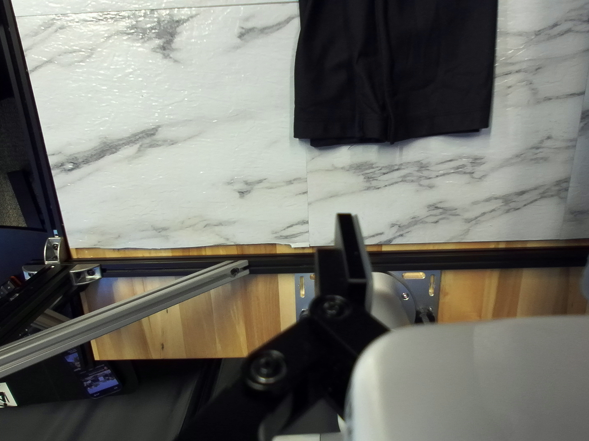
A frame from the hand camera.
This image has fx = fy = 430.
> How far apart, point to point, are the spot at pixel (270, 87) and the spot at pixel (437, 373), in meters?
The distance is about 0.446 meters.
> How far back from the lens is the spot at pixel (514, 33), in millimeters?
That's 454 millimeters.
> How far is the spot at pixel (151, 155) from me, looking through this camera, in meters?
Maybe 0.507 meters.
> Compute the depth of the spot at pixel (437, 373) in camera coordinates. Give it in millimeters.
70 millimeters.
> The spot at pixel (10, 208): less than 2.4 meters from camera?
yes
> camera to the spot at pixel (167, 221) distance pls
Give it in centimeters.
I'd estimate 53.4 centimeters.
